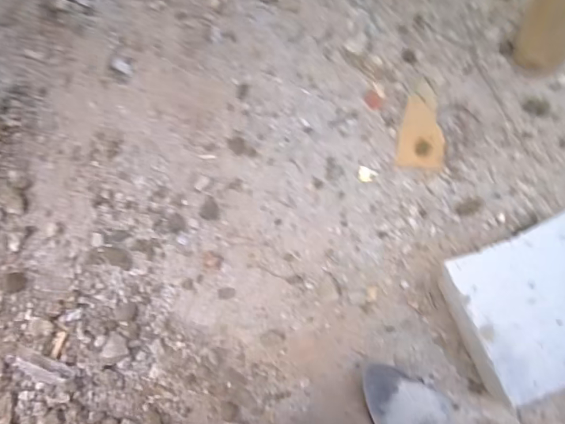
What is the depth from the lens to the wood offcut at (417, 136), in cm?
54.6
